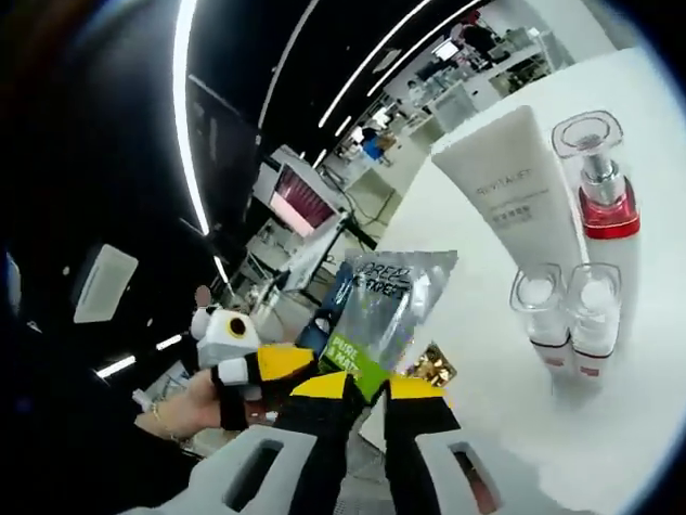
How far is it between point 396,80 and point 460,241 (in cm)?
537.6

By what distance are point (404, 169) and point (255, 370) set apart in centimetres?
287.5

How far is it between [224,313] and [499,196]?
0.290 meters

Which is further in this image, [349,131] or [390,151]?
[349,131]

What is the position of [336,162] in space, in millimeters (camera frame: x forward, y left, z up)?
(5159, 178, 2294)

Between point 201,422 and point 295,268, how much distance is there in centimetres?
68.1

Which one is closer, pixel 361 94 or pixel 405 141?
pixel 405 141

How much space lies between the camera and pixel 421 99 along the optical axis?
3.755 m

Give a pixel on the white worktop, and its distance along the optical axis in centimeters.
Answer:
[507, 430], 11.1 centimeters

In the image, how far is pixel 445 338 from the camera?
0.255 metres

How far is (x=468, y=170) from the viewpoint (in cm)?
9.5

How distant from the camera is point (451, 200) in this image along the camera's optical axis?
482 millimetres

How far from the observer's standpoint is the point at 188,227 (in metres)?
1.332

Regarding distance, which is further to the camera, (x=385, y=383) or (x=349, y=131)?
(x=349, y=131)

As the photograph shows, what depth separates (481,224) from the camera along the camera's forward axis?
333 mm

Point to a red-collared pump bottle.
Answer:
(605, 214)

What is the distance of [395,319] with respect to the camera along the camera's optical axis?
0.104 metres

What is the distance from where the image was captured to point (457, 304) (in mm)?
276

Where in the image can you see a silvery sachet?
[386,311]

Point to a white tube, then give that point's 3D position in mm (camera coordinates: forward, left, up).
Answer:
(516, 197), at (84, -83, 30)

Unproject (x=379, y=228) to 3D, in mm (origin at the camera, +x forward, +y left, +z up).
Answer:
(3406, -555, 444)
